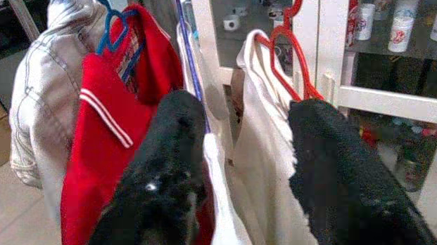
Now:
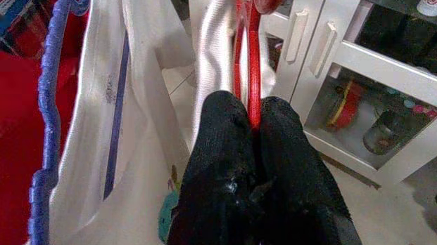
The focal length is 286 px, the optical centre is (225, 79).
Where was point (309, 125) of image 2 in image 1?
hidden
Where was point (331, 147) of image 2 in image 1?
hidden
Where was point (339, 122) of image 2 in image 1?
hidden
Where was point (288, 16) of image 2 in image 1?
[292, 77]
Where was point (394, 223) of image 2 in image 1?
out of view
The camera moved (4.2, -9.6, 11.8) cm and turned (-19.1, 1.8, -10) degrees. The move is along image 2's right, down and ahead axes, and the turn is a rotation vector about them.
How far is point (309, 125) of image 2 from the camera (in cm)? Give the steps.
Match in image 1: hidden, so can't triangulate
Depth by eye ≈ 93.7 cm
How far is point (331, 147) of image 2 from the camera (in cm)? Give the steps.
Match in image 1: hidden, so can't triangulate
Depth by eye ≈ 89.7 cm
